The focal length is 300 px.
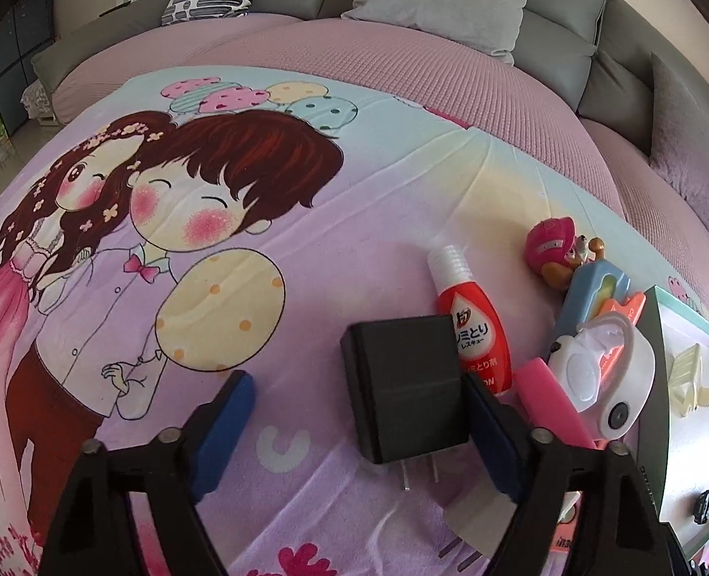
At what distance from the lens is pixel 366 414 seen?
95 millimetres

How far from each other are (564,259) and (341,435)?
0.146 m

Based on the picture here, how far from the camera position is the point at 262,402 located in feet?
0.366

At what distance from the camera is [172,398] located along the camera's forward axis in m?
0.105

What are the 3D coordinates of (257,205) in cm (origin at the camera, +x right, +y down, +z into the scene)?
(-5.4, -4.6, 15.6)

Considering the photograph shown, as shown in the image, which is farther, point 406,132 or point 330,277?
point 406,132

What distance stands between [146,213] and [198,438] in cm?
14.4

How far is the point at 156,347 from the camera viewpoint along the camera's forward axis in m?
0.115

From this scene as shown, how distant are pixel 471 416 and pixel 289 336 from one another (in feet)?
0.266

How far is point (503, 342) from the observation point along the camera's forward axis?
119 mm

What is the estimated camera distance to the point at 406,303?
0.459 feet

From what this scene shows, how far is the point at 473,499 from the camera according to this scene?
0.085 metres

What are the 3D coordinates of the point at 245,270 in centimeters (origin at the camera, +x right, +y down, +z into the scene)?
(-5.3, -0.9, 13.8)

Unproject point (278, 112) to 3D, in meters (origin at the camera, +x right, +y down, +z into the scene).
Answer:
(-0.061, -0.142, 0.207)

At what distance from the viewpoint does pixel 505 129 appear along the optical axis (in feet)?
0.914

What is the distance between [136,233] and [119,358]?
7.6cm

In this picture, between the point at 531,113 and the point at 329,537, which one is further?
the point at 531,113

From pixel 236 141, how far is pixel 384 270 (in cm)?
14.1

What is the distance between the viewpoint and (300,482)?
0.097 m

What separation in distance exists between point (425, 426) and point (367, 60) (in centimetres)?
42.3

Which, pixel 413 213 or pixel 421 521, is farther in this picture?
pixel 413 213

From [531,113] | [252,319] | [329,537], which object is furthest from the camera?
[531,113]

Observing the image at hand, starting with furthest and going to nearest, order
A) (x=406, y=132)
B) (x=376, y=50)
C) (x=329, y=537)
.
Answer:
(x=376, y=50), (x=406, y=132), (x=329, y=537)
